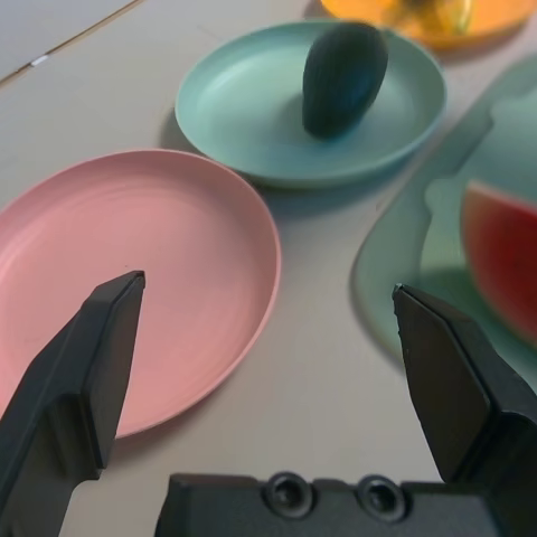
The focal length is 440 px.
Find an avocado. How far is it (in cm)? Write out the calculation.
Position in the image: (344, 79)
Edge pixels: (304, 72), (378, 90)
Apparent size = √((378 − 304)² + (90 − 72)²) = 76 px
Physical size ≈ 4.9 cm
Depth = focal length × physical size / apparent size = 440 × 4.9 / 76 = 28.4 cm
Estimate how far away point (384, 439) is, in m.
0.188
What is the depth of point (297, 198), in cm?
27.4
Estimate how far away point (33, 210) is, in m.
0.287
